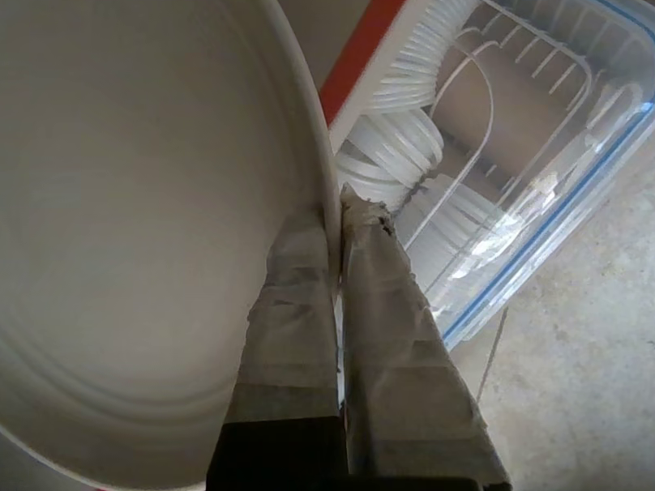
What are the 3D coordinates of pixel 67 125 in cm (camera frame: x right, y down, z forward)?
(-9.1, -4.2, 17.6)

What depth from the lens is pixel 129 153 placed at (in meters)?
0.17

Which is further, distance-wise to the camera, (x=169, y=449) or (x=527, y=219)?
(x=527, y=219)

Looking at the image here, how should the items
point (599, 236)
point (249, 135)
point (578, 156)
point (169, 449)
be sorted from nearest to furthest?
point (249, 135), point (169, 449), point (578, 156), point (599, 236)

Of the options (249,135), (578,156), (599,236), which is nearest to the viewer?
(249,135)

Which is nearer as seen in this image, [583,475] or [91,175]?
[91,175]

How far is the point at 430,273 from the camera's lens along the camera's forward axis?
36.6cm

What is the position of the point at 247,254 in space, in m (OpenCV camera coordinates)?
(-0.025, 0.003, 0.158)

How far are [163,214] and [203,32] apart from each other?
0.201 feet

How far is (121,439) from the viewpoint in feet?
0.58

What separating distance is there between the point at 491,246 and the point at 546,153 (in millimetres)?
67

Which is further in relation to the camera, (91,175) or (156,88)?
(91,175)

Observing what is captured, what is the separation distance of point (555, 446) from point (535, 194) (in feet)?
1.52

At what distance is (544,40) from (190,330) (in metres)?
0.26

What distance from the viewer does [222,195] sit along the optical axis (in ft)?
0.51

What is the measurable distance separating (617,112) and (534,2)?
78mm

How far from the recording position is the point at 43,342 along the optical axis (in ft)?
0.64

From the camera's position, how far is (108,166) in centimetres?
17.5

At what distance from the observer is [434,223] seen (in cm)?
36.7

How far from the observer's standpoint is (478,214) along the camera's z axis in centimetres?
34.1

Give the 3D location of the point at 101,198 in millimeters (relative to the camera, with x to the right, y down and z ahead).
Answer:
(-81, -17, 180)

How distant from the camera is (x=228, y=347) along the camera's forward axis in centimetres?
16.9

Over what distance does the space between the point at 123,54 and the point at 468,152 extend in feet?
0.76
